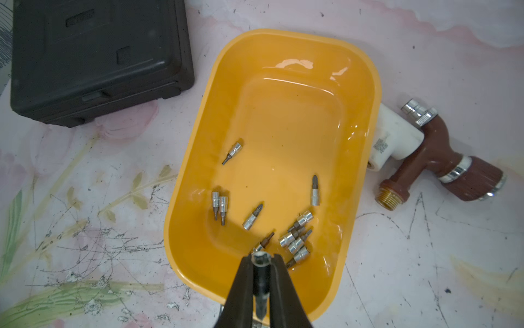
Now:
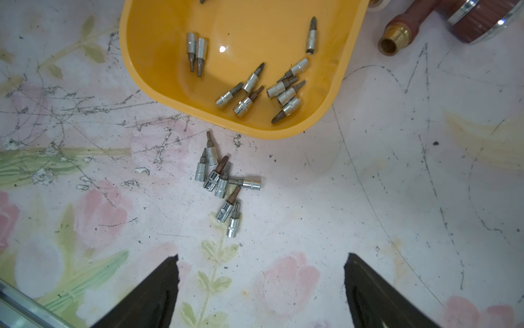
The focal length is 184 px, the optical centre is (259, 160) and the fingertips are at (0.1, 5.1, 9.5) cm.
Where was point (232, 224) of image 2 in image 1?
out of view
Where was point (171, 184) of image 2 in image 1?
[197, 321]
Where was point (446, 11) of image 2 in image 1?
[436, 172]
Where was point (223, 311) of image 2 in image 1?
out of view
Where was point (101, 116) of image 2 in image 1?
[142, 254]
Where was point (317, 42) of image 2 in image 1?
[320, 195]
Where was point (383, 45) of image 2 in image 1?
[380, 202]
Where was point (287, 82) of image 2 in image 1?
[296, 233]
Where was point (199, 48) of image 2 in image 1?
[222, 204]
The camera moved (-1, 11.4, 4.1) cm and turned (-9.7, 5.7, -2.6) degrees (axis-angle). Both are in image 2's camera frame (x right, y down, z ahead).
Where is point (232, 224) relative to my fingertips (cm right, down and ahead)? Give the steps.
Match in image 1: out of view, so can't triangulate
Depth ~ 19.0 cm
Right of the camera ~ -2.8 cm
Down from the camera ~ 6.3 cm
From the fingertips = (right, down, depth) - fingertips = (-2.8, 6.3, 19.0) - (0.1, 5.1, 9.5) = (-2.9, 1.2, 9.5) cm
Between the fingers? no
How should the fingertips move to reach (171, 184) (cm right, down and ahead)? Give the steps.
Match in image 1: (197, 321)
Lens distortion: small, but non-square pixels can throw off triangulation
Depth ~ 20.2 cm
Right of the camera = (x - centre x) * depth / focal length = (171 - 259) * 20.2 / 184 = -9.7 cm
Down from the camera = (y - centre y) * depth / focal length = (184 - 160) * 20.2 / 184 = 2.6 cm
From the fingertips = (right, down, depth) - fingertips = (-9.7, 2.6, 20.2) - (0.1, 5.1, 9.5) = (-9.8, -2.5, 10.7) cm
Between the fingers? no
